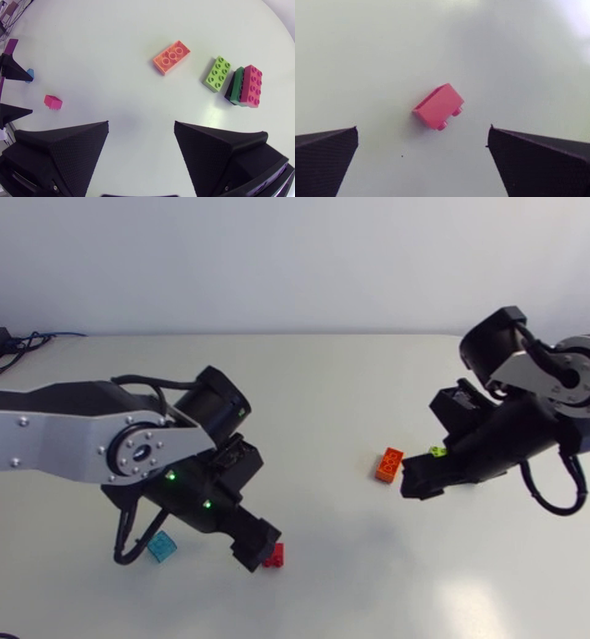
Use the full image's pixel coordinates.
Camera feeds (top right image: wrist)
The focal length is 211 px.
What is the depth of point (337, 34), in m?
0.176
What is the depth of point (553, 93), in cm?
20.4
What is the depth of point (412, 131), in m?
0.174
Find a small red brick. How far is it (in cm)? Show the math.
Position in the image: (439, 106)
Opposite edges: (423, 123), (456, 92)
Span in pixels = sqrt((456 - 423)^2 + (123 - 92)^2) = 45 px
Real span ≈ 3.4 cm
Depth = focal length * real span / span in pixels = 211 * 3.4 / 45 = 15.9 cm
